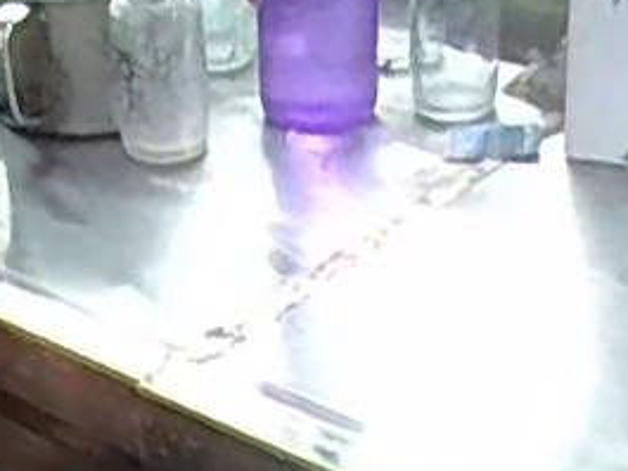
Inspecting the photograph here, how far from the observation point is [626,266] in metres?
0.735

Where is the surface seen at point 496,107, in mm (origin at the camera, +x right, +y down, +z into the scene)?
(116, -81, 925)

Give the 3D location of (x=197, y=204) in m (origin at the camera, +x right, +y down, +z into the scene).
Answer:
(-0.066, -0.018, 0.822)

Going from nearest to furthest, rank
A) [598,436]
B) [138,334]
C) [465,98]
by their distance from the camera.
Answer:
[598,436] < [138,334] < [465,98]

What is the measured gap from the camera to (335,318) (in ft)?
2.338

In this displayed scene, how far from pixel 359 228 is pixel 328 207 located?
33 mm

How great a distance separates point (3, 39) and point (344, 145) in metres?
0.208

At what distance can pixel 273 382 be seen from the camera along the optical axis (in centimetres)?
64.9

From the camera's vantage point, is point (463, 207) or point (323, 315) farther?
point (463, 207)

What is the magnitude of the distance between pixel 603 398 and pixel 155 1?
36.1cm

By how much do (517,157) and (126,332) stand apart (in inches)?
11.60

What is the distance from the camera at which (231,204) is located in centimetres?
82.0

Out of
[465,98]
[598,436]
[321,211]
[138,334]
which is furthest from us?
[465,98]

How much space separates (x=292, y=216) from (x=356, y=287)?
0.074 meters

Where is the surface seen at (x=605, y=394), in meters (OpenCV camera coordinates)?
(0.123, 0.067, 0.614)

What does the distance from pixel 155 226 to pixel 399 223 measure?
0.449 ft

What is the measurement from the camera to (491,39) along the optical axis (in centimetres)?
95.3

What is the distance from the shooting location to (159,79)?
2.783ft

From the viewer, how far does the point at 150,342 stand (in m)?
0.675

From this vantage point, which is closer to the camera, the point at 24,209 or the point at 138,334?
the point at 138,334

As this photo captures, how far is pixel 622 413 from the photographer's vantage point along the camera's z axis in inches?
23.67

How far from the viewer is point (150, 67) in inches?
33.28

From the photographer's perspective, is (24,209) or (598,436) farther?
(24,209)
